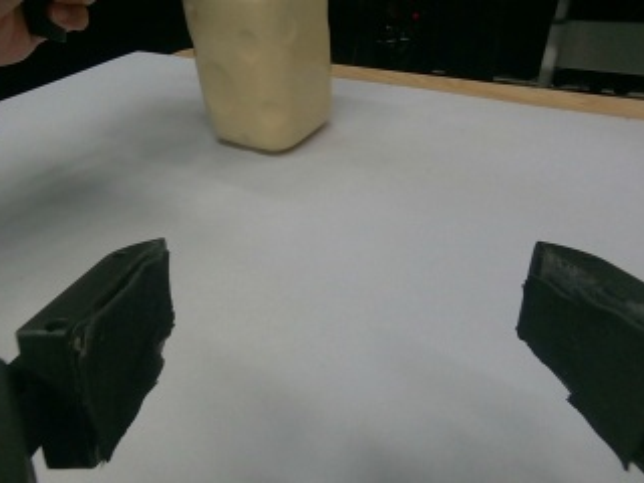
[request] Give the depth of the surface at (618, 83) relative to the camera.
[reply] 1495 mm
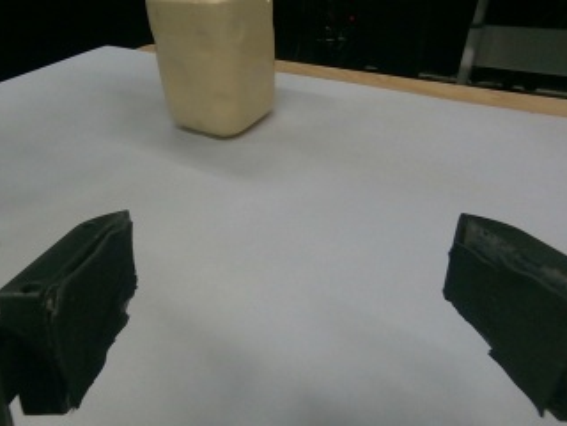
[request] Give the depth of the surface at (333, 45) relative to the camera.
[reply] 1779 mm
